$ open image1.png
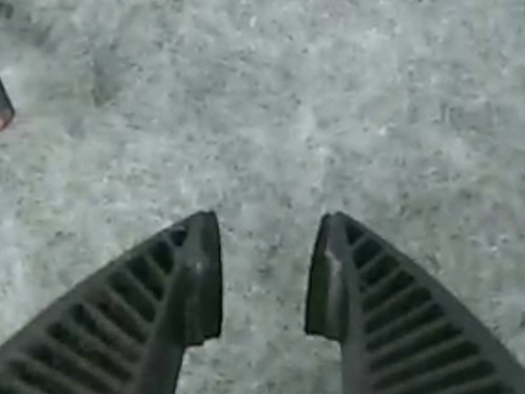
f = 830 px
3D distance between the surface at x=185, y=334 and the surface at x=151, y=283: 0.4 inches
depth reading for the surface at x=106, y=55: 6.6 inches
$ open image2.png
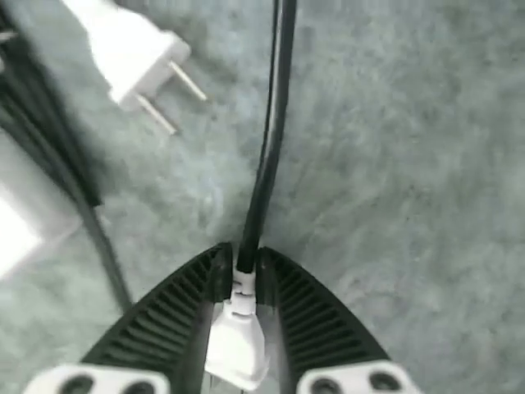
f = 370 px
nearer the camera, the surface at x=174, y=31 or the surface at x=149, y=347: the surface at x=149, y=347
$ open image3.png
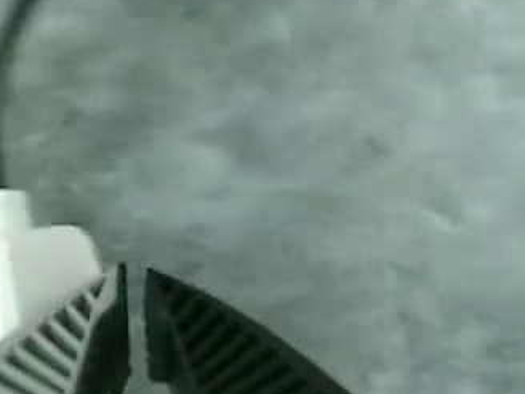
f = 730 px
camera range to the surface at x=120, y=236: 5.7 inches
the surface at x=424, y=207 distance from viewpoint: 6.0 inches
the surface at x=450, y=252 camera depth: 6.1 inches
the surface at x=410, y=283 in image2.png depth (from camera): 5.3 inches
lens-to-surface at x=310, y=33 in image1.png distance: 6.8 inches
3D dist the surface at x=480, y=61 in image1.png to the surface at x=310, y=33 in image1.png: 1.5 inches
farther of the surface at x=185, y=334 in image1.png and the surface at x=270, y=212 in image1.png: the surface at x=270, y=212 in image1.png
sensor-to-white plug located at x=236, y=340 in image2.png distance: 5.1 inches
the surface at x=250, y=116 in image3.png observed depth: 5.7 inches
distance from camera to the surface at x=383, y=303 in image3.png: 6.1 inches
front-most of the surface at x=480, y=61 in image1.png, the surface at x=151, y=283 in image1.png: the surface at x=151, y=283 in image1.png
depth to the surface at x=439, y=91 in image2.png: 4.6 inches
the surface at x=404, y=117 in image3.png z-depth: 5.8 inches
